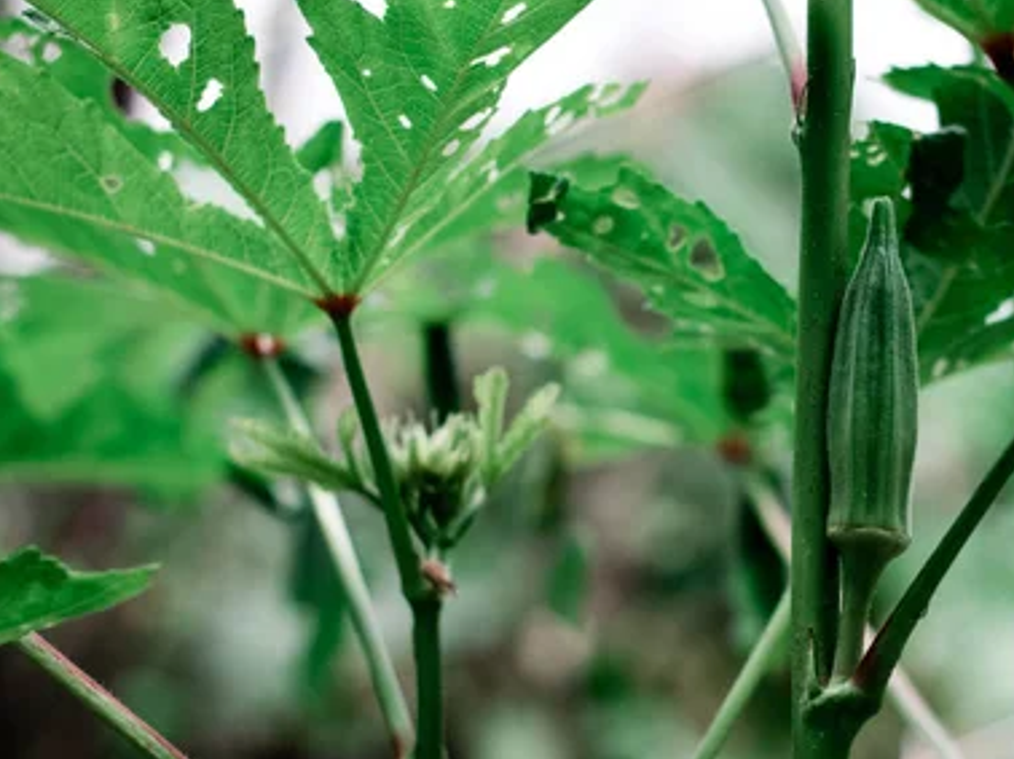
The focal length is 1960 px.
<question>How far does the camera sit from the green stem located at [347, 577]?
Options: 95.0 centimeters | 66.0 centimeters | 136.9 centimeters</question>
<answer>66.0 centimeters</answer>
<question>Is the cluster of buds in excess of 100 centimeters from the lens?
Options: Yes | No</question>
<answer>No</answer>
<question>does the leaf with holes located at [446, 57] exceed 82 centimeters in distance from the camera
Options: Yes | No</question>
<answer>No</answer>
